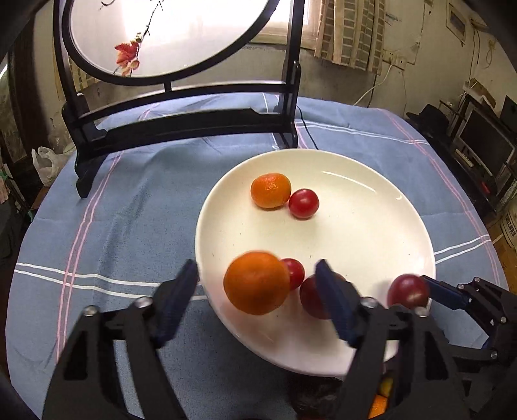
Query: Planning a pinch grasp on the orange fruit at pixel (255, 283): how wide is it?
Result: 4.2 cm or so.
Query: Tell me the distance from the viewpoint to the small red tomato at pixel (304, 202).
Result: About 19.8 cm.
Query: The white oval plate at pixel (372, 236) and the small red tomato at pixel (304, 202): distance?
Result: About 9.3 cm, straight-line.
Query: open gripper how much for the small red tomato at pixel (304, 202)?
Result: roughly 3.2 cm
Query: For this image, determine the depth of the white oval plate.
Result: Maybe 20.0 cm.
